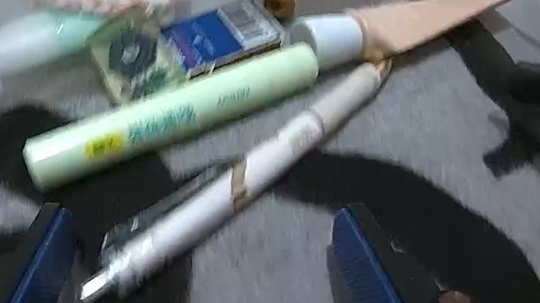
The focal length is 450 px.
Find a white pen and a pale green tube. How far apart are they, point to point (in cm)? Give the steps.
White pen: pixel (177, 231), depth ≈ 12.3 cm
Pale green tube: pixel (71, 152), depth ≈ 13.3 cm
Gap across the image ≈ 3.9 cm
Depth gap = 13.3 − 12.3 = 1.0 cm
Straight-line distance = √(gap across the image² + depth gap²) = √(3.9² + 1.0²) = 4.0 cm
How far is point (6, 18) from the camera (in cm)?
14.0
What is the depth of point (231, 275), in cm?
12.5
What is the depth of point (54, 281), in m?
0.097
